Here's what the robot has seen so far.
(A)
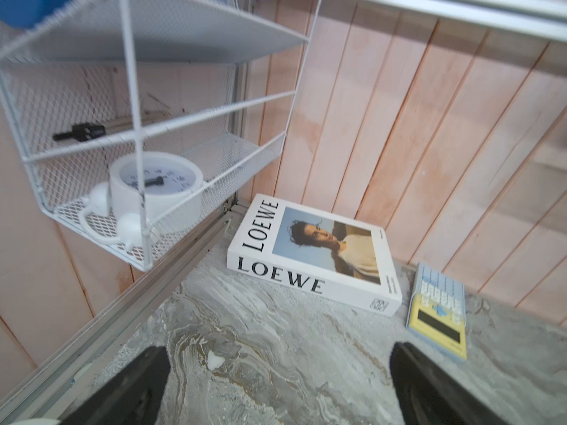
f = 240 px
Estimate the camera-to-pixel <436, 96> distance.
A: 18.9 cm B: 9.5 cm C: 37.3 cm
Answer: C
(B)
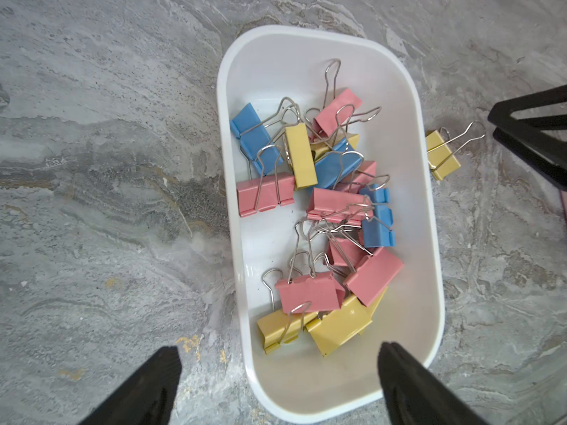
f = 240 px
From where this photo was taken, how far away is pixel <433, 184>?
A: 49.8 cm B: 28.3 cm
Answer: B
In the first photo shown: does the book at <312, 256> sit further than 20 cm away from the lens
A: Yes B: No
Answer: A
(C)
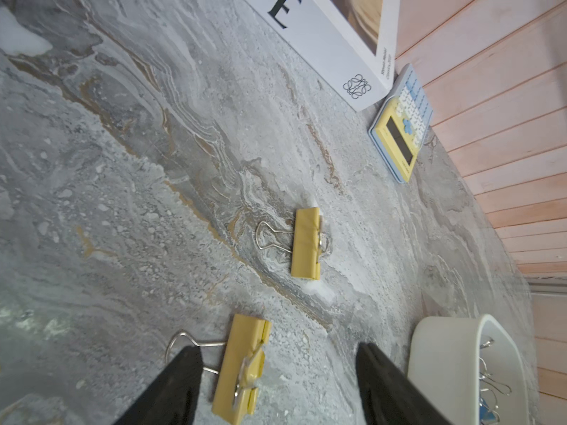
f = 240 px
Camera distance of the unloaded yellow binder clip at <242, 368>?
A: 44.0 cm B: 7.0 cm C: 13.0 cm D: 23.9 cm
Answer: C
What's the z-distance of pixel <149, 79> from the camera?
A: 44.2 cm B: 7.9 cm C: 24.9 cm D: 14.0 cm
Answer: D
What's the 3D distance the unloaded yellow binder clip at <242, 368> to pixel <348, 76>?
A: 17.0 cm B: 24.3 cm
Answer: B
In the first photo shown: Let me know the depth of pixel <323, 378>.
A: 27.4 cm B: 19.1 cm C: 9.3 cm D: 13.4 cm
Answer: A
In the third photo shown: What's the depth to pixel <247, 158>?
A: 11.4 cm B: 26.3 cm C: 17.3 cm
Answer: C
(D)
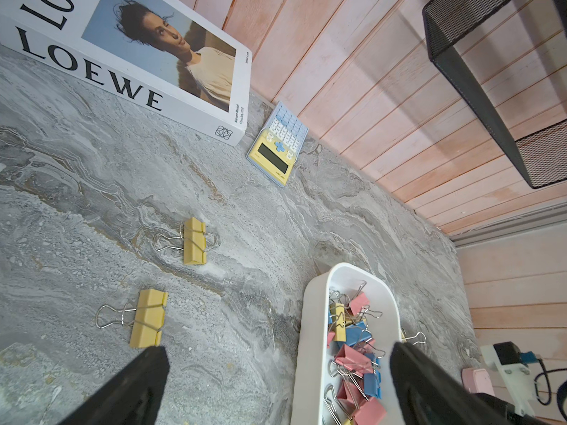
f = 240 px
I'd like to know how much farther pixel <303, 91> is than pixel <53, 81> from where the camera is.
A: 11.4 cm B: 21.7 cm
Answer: B
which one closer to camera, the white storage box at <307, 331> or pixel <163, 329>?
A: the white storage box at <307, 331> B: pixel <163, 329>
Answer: B
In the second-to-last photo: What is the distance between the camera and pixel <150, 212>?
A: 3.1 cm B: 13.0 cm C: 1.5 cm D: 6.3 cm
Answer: B
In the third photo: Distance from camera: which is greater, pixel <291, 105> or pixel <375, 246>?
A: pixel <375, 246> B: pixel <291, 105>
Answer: A
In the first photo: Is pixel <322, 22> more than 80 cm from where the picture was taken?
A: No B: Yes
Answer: A
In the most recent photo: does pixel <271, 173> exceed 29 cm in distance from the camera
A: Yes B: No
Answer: A
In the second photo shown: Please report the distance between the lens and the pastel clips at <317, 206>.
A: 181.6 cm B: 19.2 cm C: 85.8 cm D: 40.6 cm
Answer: B
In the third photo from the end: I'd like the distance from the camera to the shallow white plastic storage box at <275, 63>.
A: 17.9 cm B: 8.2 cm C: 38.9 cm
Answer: A
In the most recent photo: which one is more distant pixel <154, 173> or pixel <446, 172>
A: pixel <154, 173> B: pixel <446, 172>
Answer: B
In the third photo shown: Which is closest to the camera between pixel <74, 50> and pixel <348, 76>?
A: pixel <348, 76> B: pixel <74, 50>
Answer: B
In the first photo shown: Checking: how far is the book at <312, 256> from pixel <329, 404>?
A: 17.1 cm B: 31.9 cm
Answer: A
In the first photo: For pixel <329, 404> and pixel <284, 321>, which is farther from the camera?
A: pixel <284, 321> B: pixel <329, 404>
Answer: A
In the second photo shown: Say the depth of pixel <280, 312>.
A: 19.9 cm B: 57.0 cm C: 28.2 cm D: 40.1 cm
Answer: A
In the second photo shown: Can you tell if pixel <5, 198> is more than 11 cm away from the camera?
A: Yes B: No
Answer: A
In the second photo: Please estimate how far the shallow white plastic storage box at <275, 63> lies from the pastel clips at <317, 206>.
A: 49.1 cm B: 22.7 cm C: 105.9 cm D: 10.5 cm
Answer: D
